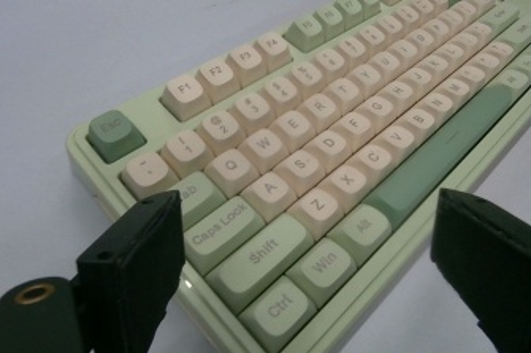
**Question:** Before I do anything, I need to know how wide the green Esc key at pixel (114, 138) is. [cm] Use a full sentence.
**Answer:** The real-world width of the green Esc key at pixel (114, 138) is close to 1.8 centimetres.

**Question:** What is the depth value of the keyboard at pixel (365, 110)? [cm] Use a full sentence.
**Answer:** The camera sees the keyboard at pixel (365, 110) at a depth of 17.4 centimetres.

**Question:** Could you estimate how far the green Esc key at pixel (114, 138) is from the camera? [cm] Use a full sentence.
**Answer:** The camera sees the green Esc key at pixel (114, 138) at a depth of 14.4 centimetres.

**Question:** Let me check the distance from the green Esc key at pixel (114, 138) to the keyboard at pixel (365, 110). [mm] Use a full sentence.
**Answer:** The distance separating the green Esc key at pixel (114, 138) and the keyboard at pixel (365, 110) is roughly 119 millimetres.

